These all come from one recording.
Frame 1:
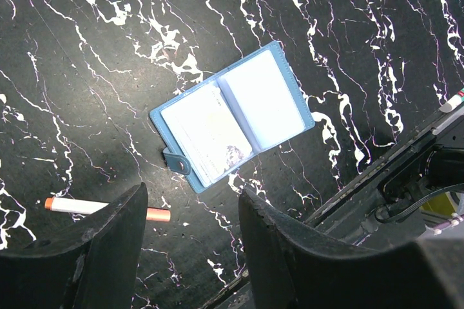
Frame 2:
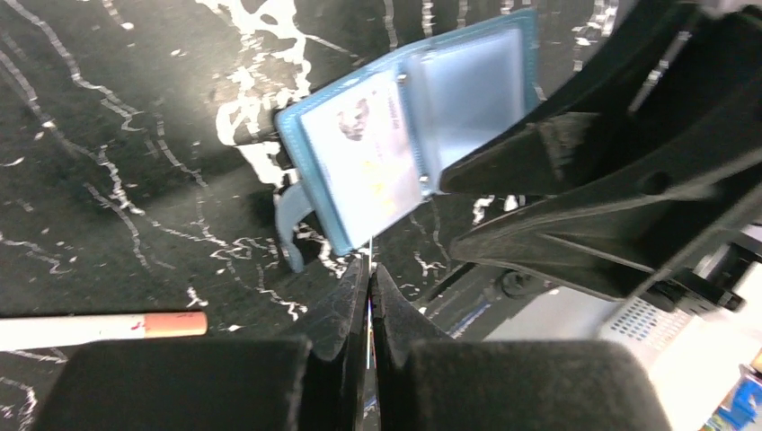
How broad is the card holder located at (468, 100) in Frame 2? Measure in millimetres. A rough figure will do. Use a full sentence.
The estimated width of the card holder located at (468, 100) in Frame 2 is 80 mm.
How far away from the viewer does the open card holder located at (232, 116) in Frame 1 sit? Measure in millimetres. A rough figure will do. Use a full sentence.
From where the picture was taken, the open card holder located at (232, 116) in Frame 1 is about 307 mm away.
